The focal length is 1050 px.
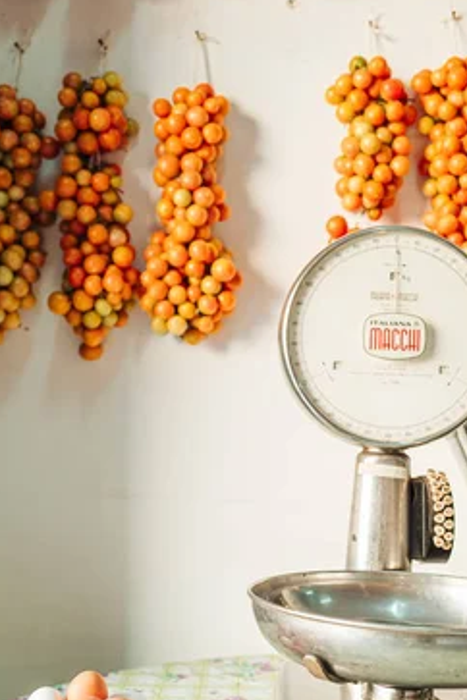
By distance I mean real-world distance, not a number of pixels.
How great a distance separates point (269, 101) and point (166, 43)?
0.69ft

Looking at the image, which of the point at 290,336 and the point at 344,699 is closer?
the point at 344,699

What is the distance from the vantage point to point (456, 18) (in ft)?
6.24

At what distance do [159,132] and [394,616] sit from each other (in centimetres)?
97

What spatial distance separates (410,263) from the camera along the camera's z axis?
1.37 metres

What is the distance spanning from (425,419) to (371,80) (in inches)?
27.7

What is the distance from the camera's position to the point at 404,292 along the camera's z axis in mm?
1380

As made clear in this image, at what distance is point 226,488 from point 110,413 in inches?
9.9

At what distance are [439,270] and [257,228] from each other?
0.59 m

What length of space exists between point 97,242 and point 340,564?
2.38ft

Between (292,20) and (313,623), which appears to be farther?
(292,20)

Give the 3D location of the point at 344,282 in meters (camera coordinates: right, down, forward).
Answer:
(0.15, -0.09, 1.39)

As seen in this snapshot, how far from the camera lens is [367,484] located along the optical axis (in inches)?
53.4

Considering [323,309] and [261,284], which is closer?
[323,309]

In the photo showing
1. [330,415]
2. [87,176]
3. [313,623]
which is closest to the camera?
[313,623]

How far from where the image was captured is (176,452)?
1906 mm

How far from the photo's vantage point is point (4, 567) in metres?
1.90

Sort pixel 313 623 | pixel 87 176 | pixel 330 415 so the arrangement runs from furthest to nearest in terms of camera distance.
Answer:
pixel 87 176, pixel 330 415, pixel 313 623

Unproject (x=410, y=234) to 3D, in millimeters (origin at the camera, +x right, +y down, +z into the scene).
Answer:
(228, -149, 1367)

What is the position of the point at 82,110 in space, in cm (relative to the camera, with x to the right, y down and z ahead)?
(-26, -41, 182)

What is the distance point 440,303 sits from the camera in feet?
4.53

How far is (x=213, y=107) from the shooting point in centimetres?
182

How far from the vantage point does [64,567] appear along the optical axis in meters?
1.90
